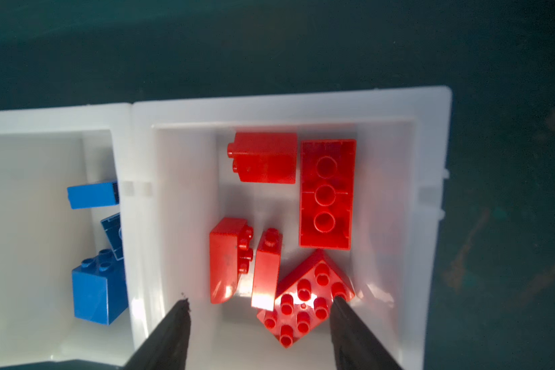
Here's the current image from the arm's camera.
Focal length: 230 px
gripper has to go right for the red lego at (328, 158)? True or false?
true
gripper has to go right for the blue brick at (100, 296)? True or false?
false
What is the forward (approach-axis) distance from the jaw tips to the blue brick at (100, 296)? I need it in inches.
~2.2 in
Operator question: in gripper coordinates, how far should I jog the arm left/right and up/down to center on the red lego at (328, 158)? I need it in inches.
1.8 in right and 1.5 in up
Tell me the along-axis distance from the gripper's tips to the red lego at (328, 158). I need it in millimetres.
~66 mm
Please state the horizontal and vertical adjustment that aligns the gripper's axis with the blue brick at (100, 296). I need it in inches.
4.5 in left and 2.4 in down
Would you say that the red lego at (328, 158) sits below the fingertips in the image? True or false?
false
